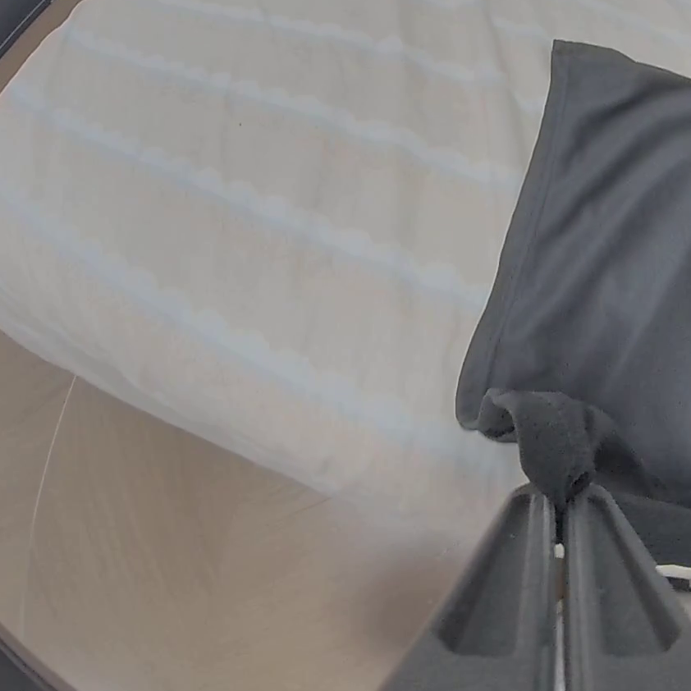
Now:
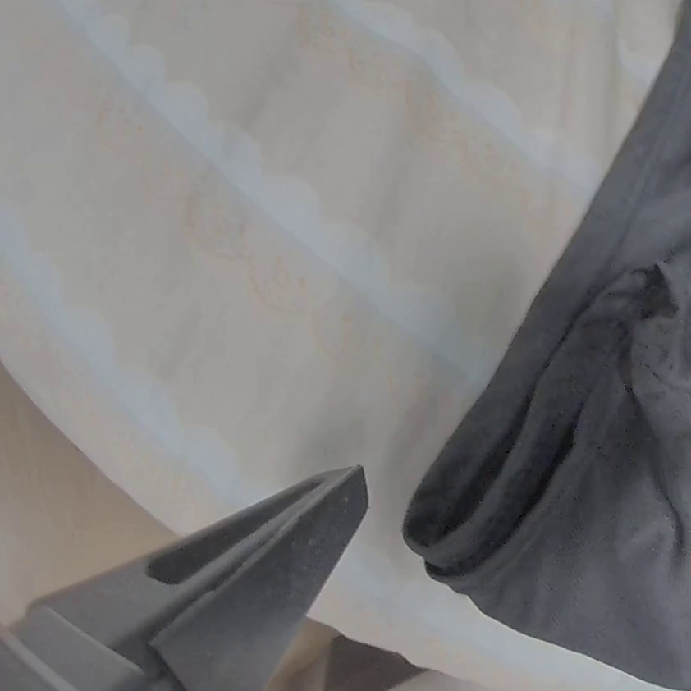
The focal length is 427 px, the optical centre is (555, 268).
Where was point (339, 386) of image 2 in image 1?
[404, 327]
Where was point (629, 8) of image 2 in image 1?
[518, 70]
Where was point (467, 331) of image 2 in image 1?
[468, 281]
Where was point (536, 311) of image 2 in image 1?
[504, 260]
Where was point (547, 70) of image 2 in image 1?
[475, 128]
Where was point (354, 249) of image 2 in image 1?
[395, 254]
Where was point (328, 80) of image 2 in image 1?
[353, 172]
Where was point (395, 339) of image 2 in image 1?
[429, 294]
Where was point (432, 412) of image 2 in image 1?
[459, 328]
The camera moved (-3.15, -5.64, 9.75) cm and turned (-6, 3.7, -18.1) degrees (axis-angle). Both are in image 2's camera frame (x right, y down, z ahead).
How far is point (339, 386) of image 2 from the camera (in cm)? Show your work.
Match in image 1: (404, 327)
Lens distortion: too large to triangulate
Estimated depth: about 11.9 cm
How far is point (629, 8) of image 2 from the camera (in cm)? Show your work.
Match in image 1: (518, 70)
Lens distortion: too large to triangulate
Estimated depth: about 19.3 cm
